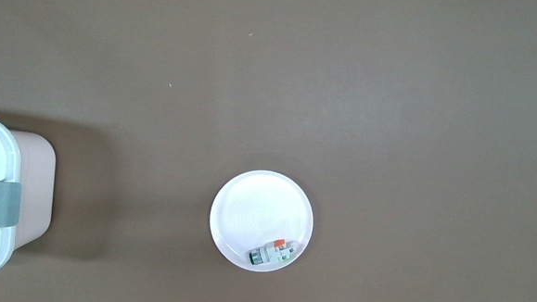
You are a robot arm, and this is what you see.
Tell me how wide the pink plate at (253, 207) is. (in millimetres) Around 185 millimetres.
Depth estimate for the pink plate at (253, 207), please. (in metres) Around 0.655 metres.
